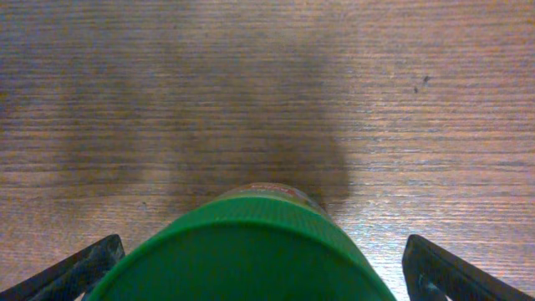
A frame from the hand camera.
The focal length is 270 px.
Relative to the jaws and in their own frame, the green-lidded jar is 0.0 inches left, 1.4 inches up and 1.4 inches back.
